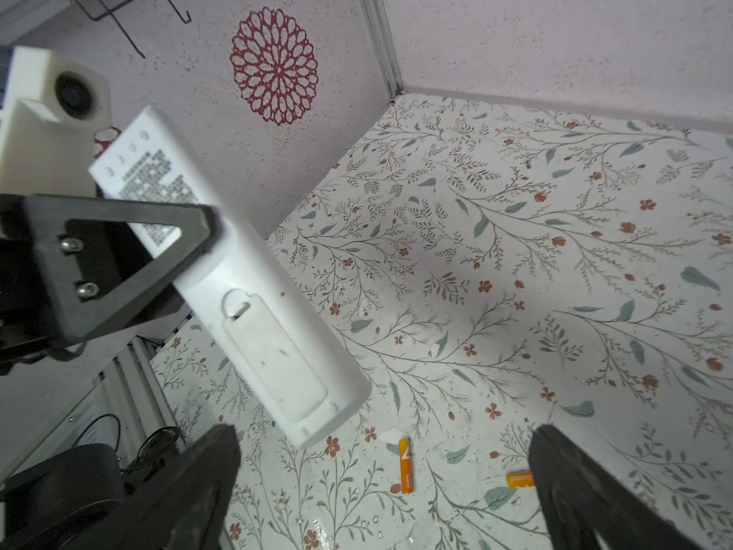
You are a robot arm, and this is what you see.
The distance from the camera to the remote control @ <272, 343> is 15.5cm.
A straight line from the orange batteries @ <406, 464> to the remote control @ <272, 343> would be 22.8cm long.
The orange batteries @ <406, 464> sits 30.8cm from the camera.
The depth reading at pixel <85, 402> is 54.3cm.
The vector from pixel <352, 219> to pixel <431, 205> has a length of 13.7cm.
